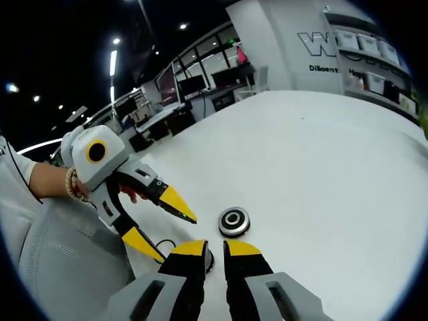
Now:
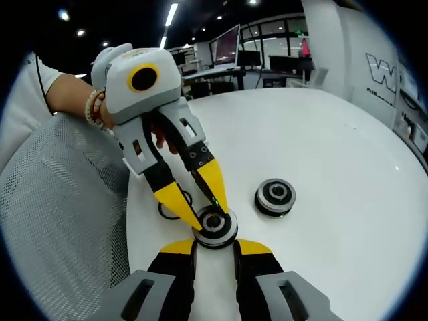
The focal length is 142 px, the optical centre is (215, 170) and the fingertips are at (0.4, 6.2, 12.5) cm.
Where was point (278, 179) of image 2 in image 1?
[232, 208]
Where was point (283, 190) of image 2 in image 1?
[236, 216]
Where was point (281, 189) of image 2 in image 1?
[235, 216]
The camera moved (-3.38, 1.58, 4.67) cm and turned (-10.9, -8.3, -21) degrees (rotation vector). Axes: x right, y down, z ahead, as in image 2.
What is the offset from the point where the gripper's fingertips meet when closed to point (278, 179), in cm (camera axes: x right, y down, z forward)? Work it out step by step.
In image 1: (232, 208)
Lens distortion: too large to triangulate
Depth by eye ≈ 14.6 cm
Right of the camera ≈ 7.0 cm
Down from the camera ≈ 1.0 cm
From the fingertips = (right, down, depth) − fingertips = (7.0, 1.0, 14.6) − (0.4, 6.2, 12.5) = (6.6, -5.2, 2.1) cm
Is that point where the fingertips would close? no
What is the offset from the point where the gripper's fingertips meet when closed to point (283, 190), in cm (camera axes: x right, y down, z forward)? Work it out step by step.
In image 1: (236, 216)
Lens distortion: too large to triangulate
Depth by eye ≈ 13.2 cm
Right of the camera ≈ 6.9 cm
Down from the camera ≈ 2.1 cm
From the fingertips = (right, down, depth) − fingertips = (6.9, 2.1, 13.2) − (0.4, 6.2, 12.5) = (6.5, -4.1, 0.7) cm
Is that point where the fingertips would close? no
